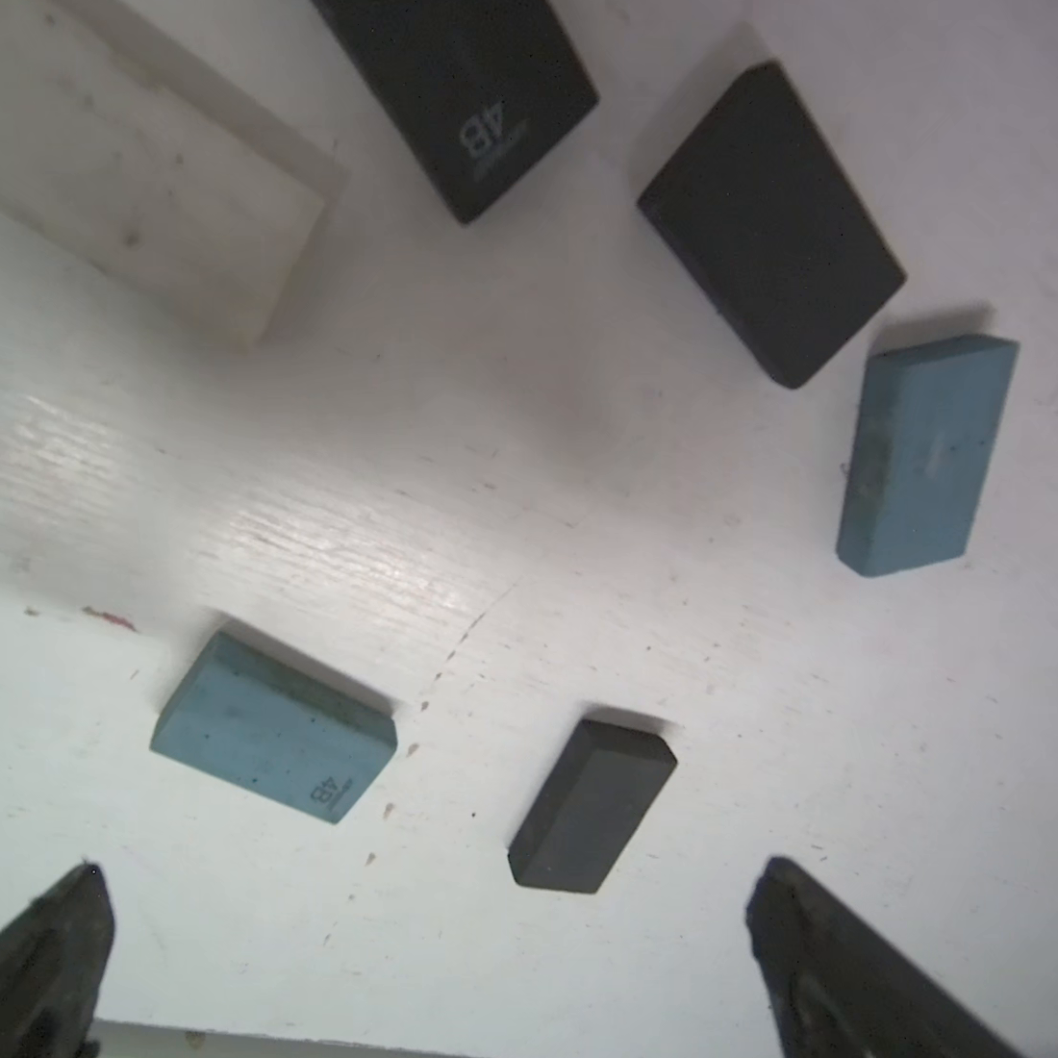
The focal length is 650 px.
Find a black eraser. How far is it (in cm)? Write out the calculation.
Position in the image: (756, 209)
Endpoints: (699, 123), (857, 330)
Apparent size = √((857 - 699)² + (330 - 123)²) = 260 px
Real size ≈ 4.5 cm
Distance from the camera = focal length × real size / apparent size = 650 × 4.5 / 260 = 11.2 cm
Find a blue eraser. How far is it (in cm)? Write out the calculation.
Position in the image: (936, 389)
Endpoints: (903, 570), (945, 340)
Apparent size = √((945 - 903)² + (570 - 340)²) = 234 px
Real size ≈ 4.5 cm
Distance from the camera = focal length × real size / apparent size = 650 × 4.5 / 234 = 12.5 cm
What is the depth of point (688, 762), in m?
0.170
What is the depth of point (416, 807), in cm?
16.0
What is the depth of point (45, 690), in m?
0.129
